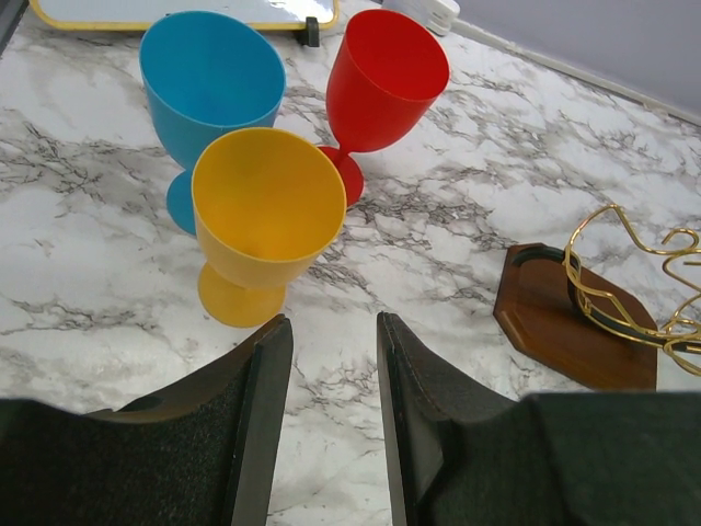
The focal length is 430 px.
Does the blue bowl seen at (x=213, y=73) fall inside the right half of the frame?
No
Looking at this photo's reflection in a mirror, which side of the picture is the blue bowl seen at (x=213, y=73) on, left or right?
Right
